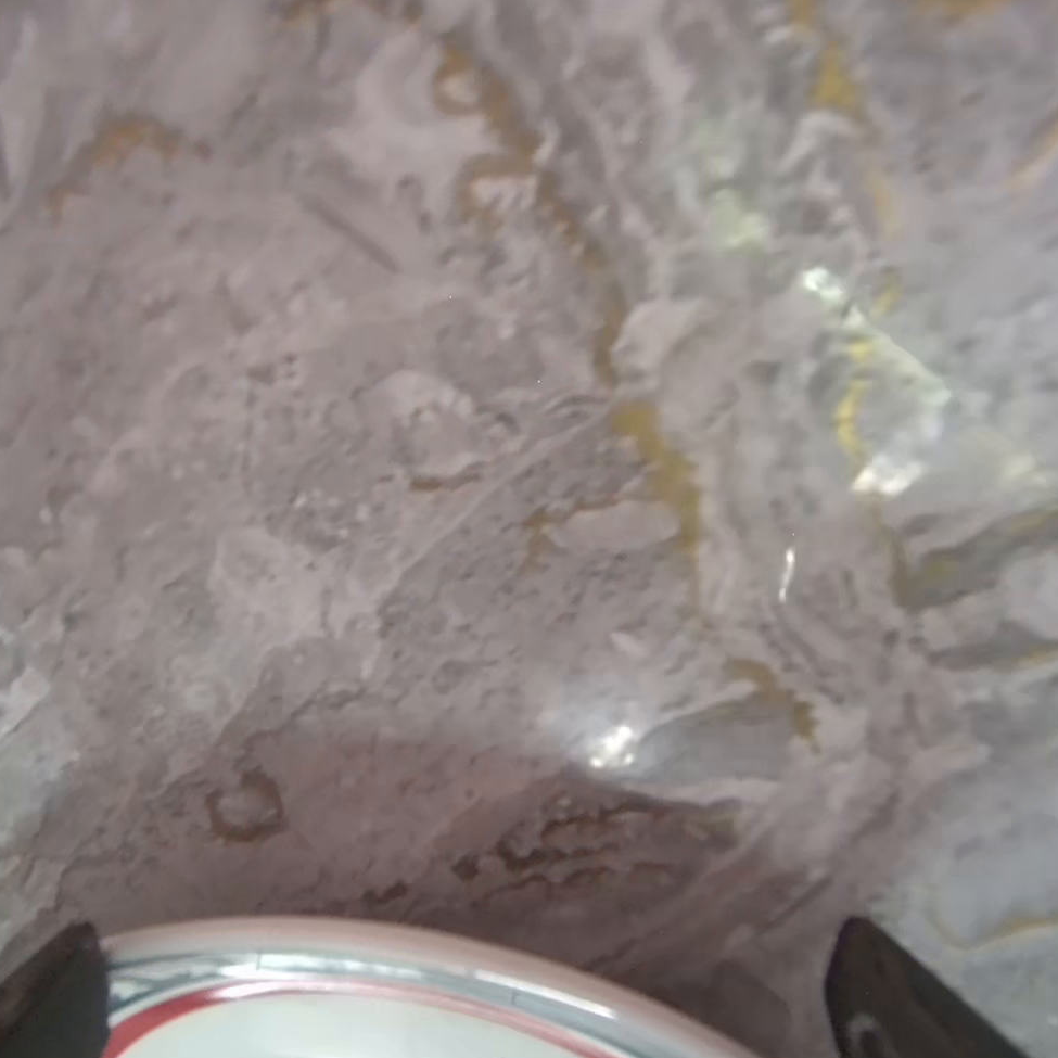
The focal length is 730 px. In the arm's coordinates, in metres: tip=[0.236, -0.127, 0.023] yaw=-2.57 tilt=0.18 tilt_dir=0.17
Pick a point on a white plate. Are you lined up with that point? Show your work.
White plate: pixel (300, 1011)
Spot straight below the gripper: (469, 874)
Error right in the picture ≈ -0.027 m
Error up in the picture ≈ -0.027 m
Picture right, in the arm's axes = (cos(yaw), sin(yaw)) = (cos(-2.57), sin(-2.57)) = (-0.841, -0.541)
Picture up, in the arm's axes = (-sin(yaw), cos(yaw)) = (0.541, -0.841)
Move = error right × picture right + error up × picture up = -0.027 × (-0.841, -0.541) + (-0.027) × (0.541, -0.841) = (0.008, 0.037) m
Goal = tip + move = (0.236, -0.127) + (0.008, 0.037) = (0.244, -0.090) m
Length of the move = √(0.008² + 0.037²) = 0.038 m
Lined up (within 0.02 m)? 0.038 ≥ 0.02, so no
